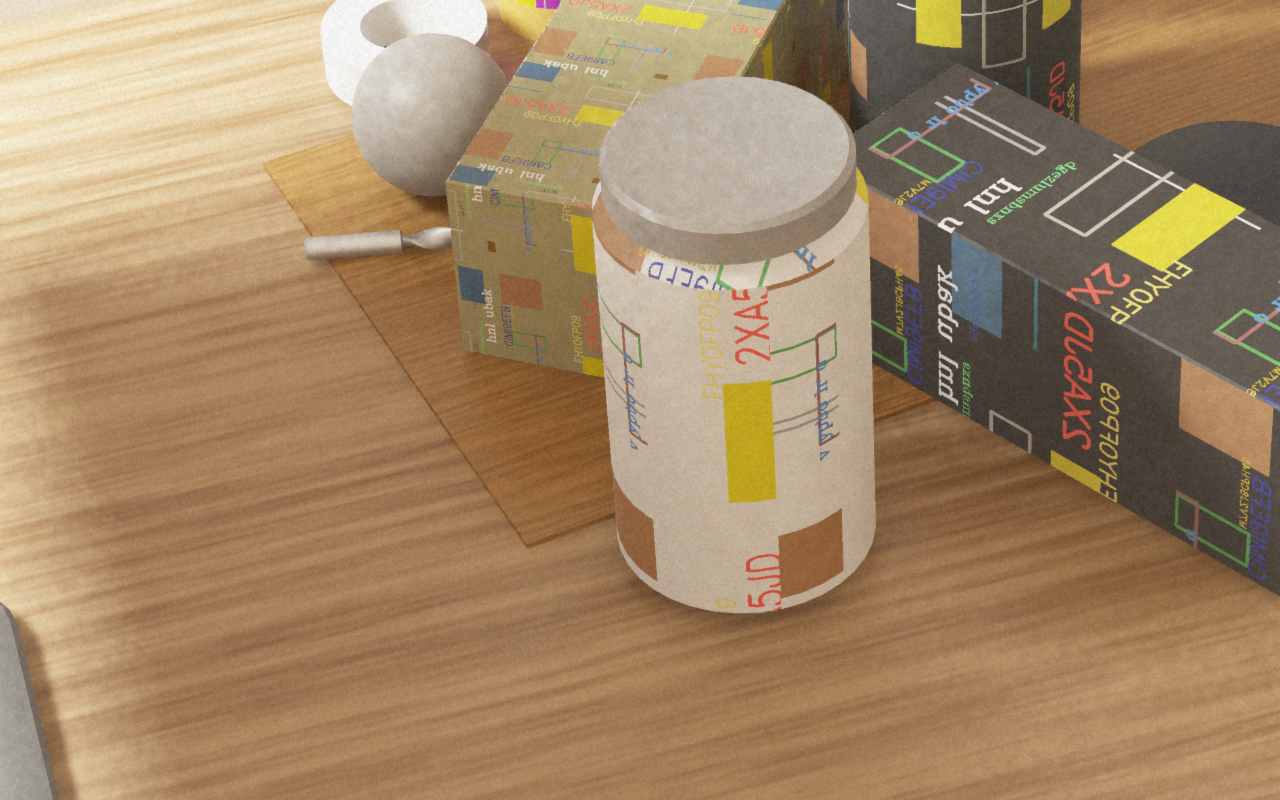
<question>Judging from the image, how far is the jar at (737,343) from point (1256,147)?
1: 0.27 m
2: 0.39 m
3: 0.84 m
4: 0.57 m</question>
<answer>1</answer>
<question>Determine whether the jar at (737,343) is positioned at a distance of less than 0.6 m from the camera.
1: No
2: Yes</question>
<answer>1</answer>
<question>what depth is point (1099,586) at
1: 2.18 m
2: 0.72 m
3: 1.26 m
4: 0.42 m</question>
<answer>3</answer>
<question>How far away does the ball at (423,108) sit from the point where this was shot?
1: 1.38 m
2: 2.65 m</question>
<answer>1</answer>
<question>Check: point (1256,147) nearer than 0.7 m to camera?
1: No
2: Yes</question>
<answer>1</answer>
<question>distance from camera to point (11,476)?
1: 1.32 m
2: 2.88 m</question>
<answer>1</answer>
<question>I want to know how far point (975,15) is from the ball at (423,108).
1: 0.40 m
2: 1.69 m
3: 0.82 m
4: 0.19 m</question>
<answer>4</answer>
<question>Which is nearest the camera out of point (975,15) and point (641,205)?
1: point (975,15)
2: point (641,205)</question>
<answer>2</answer>
